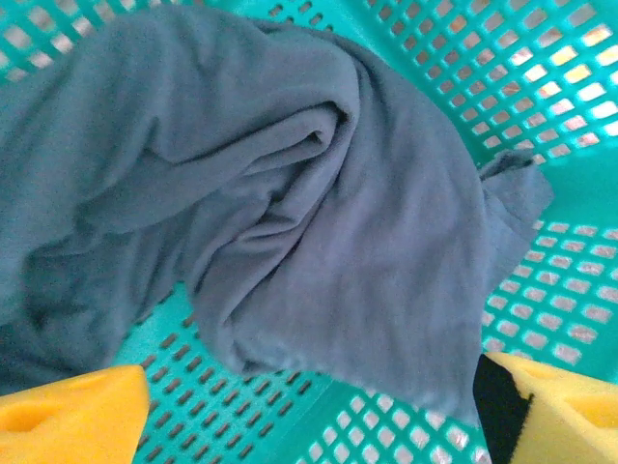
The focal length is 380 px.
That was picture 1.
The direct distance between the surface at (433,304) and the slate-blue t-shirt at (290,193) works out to 7.1 cm.
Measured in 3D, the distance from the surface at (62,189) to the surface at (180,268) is 6.2 cm.
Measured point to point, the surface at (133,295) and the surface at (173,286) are 1.8 cm apart.
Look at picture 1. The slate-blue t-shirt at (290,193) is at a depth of 14.9 cm.
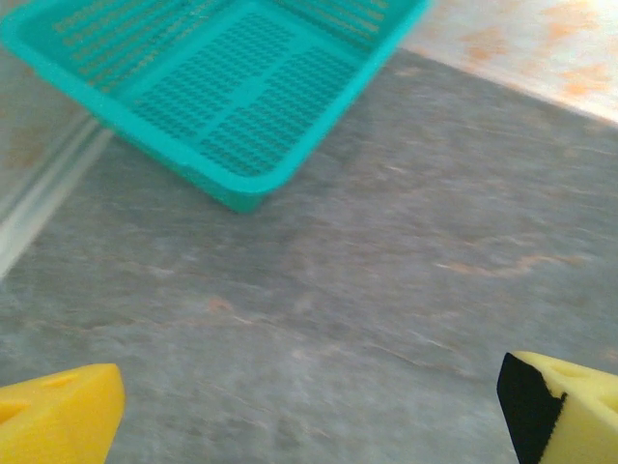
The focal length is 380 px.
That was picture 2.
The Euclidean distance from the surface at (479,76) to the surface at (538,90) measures 8.4 cm.
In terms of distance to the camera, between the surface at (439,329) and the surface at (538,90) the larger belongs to the surface at (538,90).
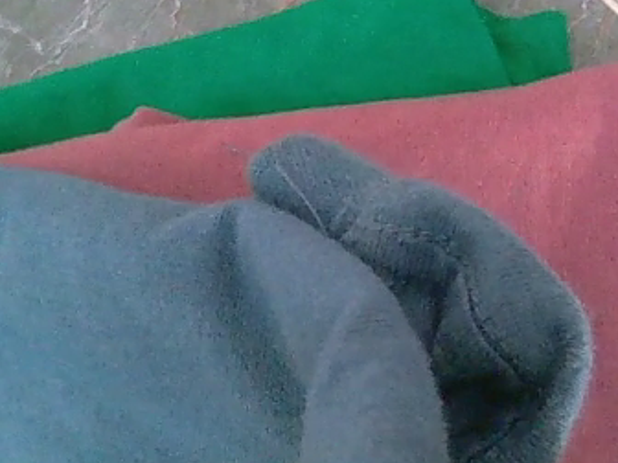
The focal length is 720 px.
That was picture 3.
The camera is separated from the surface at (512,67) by 19.8 cm.
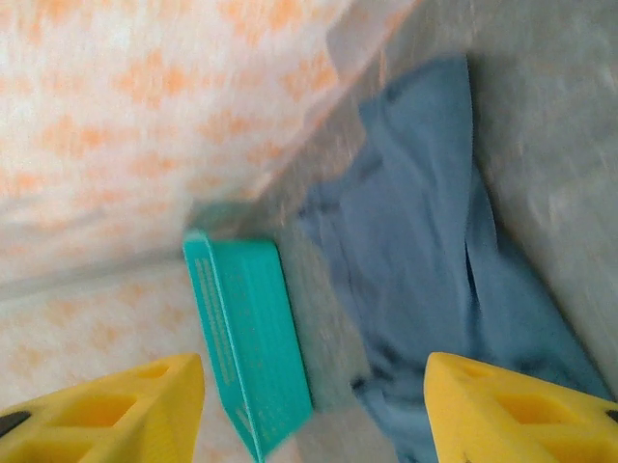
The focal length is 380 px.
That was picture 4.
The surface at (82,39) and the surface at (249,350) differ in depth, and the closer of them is the surface at (82,39).
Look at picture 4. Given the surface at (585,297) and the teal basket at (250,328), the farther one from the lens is the teal basket at (250,328).
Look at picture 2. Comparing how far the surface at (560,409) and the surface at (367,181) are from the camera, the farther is the surface at (367,181).
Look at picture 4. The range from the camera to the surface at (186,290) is 79.3 cm.
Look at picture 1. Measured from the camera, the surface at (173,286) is 18.9 cm away.
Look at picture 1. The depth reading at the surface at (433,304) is 14.9 cm.
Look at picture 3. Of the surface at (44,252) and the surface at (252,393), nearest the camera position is the surface at (252,393).
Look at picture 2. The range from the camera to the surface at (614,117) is 52.8 cm.
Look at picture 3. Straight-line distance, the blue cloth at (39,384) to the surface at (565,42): 16.3 cm.
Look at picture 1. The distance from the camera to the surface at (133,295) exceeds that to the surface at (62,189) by 4.0 cm.
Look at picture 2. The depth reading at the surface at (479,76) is 53.0 cm.
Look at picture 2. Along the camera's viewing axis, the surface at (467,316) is 35.9 cm out.
